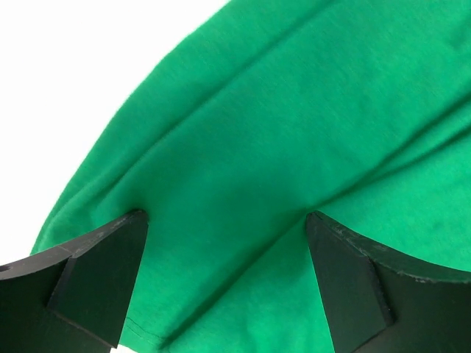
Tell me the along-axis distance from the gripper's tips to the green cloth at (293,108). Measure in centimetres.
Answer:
2.6 centimetres
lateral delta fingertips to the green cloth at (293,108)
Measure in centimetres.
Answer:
right 3.1 centimetres
